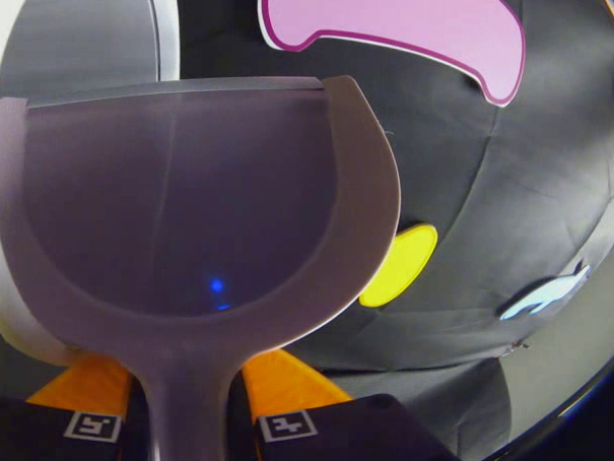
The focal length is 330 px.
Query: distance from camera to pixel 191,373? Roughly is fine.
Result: about 10 cm
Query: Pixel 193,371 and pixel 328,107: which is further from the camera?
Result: pixel 328,107
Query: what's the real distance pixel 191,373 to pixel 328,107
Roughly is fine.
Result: about 16 cm
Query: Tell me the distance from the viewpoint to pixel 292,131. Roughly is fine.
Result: about 16 cm
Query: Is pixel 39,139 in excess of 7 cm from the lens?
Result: yes
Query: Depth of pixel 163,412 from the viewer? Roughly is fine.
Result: about 9 cm
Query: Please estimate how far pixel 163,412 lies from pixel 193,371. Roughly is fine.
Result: about 2 cm
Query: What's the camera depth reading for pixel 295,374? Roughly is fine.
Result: about 11 cm
